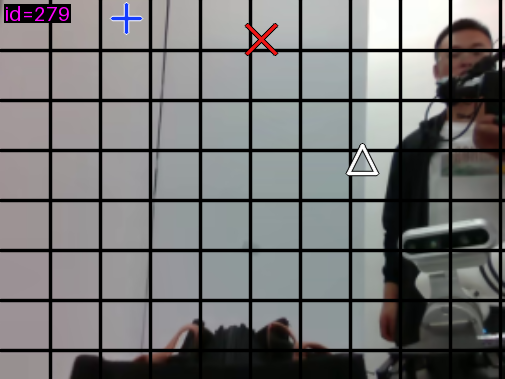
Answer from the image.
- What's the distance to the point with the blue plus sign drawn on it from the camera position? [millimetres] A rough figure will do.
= 877
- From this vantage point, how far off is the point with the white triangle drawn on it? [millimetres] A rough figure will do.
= 929
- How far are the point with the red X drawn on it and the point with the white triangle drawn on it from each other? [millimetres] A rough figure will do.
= 319
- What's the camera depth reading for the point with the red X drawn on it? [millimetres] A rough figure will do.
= 983
